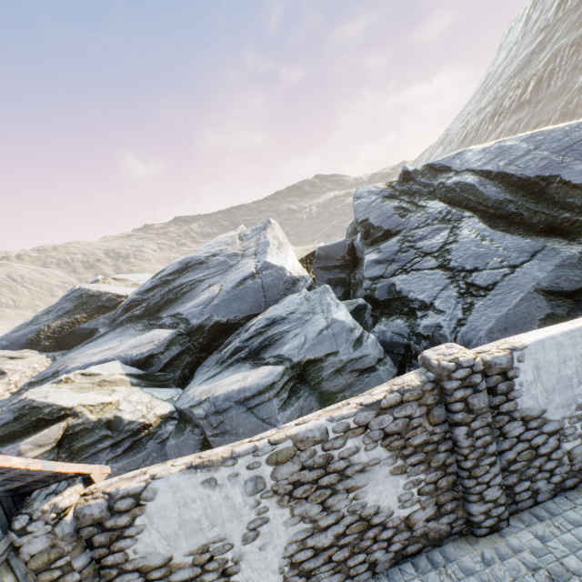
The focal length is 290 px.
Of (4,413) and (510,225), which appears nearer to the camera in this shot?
(4,413)

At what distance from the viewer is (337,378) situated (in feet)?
28.0

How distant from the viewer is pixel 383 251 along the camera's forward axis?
1176cm

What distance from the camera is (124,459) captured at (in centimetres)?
865

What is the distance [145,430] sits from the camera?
9.15 metres

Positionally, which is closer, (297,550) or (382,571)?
(297,550)

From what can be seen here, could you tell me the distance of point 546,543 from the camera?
463cm

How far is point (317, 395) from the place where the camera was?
8.47 meters

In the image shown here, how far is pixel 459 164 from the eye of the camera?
1223 centimetres

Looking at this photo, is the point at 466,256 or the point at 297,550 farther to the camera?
the point at 466,256

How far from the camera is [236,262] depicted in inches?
634

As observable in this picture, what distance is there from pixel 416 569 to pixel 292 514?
7.72 ft

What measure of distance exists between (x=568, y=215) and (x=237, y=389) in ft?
36.1

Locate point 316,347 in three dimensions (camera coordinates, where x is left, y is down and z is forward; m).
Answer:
(-0.72, 1.64, 8.41)

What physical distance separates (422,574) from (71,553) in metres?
5.24

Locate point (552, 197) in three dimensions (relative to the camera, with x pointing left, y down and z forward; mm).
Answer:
(-8360, -2980, 9305)

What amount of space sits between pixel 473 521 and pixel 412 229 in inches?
368

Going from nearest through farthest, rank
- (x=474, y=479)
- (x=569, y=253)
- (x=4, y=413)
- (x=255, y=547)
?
1. (x=255, y=547)
2. (x=474, y=479)
3. (x=569, y=253)
4. (x=4, y=413)

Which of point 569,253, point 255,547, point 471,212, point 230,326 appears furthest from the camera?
point 230,326

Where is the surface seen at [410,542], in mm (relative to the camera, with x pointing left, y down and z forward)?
(-2018, 4243, 4910)

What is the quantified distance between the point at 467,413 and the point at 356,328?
4.55 m

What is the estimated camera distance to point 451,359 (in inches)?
177

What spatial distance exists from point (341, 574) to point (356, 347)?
4.95m
